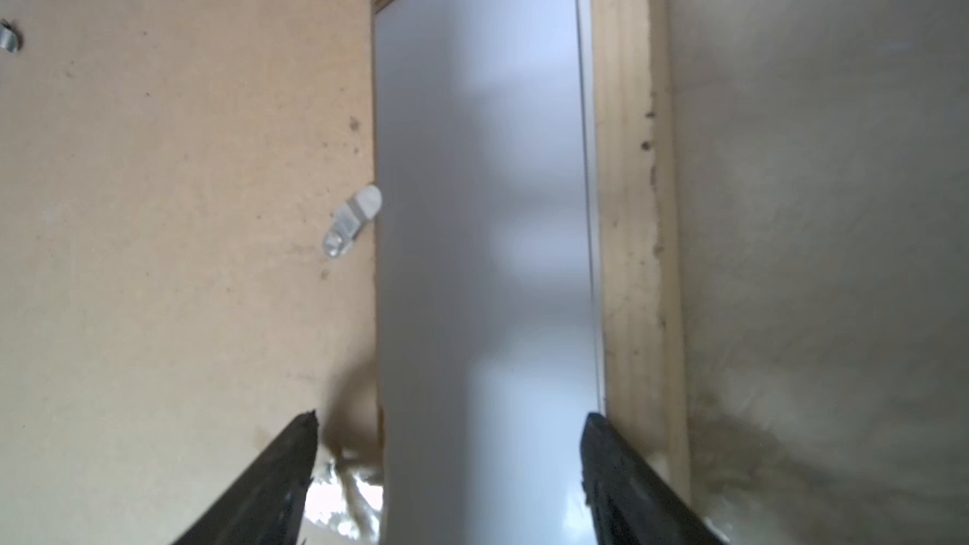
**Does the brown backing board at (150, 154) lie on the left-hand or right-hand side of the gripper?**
Left, that's it.

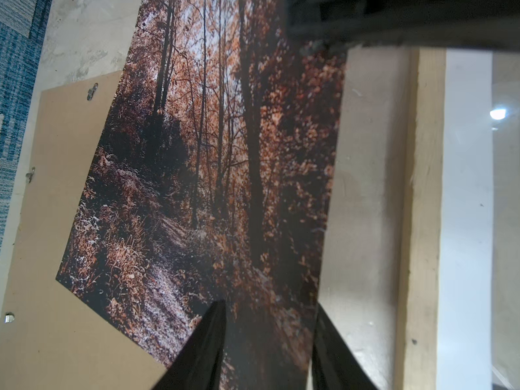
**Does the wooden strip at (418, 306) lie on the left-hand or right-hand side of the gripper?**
Right, that's it.

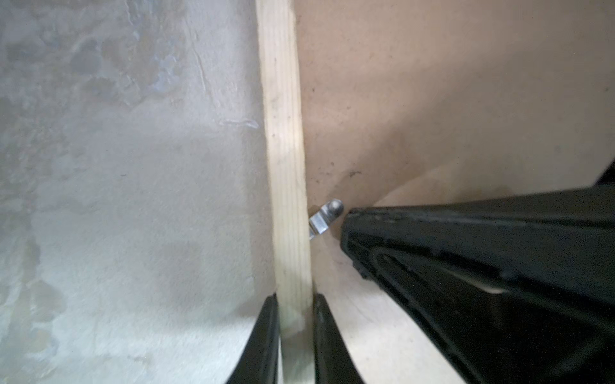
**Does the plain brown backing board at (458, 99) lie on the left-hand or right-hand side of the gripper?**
Right, that's it.

